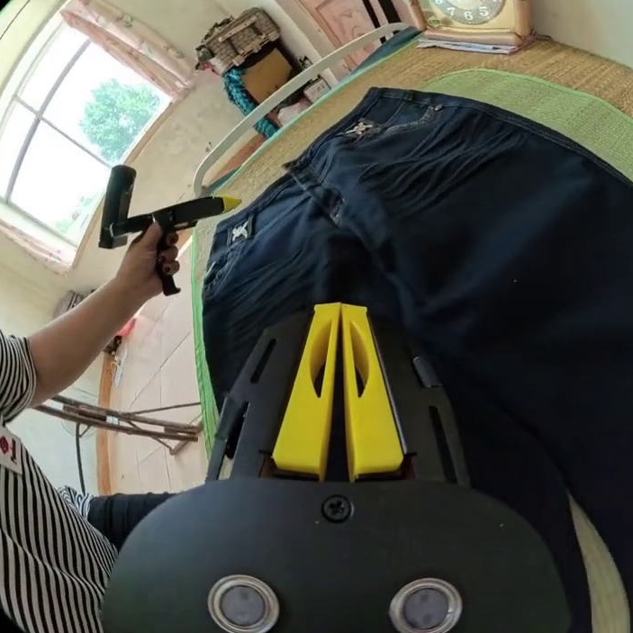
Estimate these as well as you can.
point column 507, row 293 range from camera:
19.1 cm.
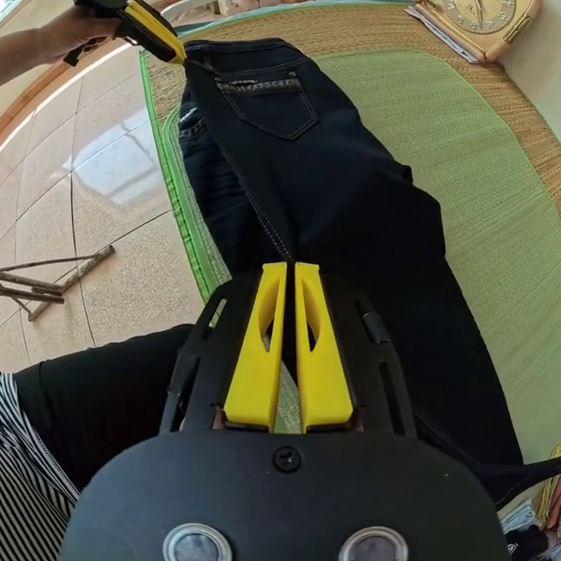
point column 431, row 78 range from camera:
46.1 cm.
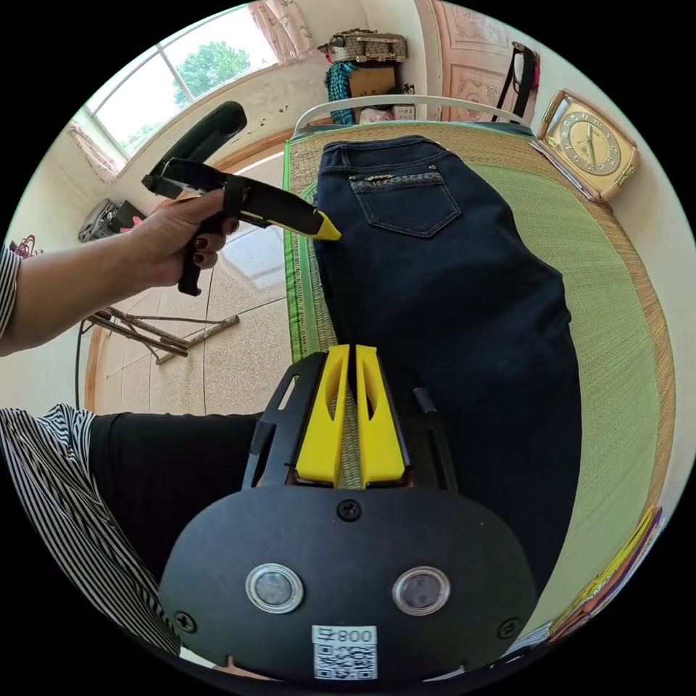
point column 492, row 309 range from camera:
22.7 cm.
